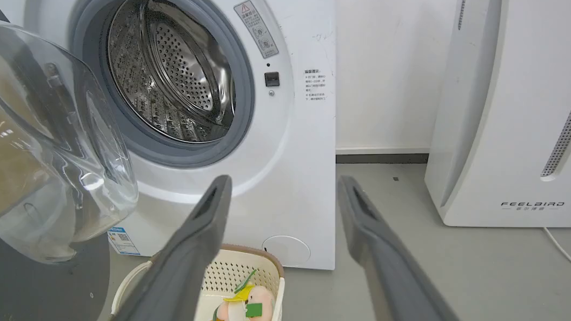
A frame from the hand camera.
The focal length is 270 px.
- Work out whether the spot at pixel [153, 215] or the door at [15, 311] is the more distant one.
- the spot at pixel [153, 215]
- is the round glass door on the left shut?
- No, it's swung open.
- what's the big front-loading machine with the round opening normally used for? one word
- Laundry
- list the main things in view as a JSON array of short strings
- ["washing machine", "open glass door", "perforated basket", "colourful item in the basket", "white FEELBIRD unit", "gripper fingers", "grey floor", "white wall"]
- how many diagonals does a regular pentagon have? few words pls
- Five diagonals
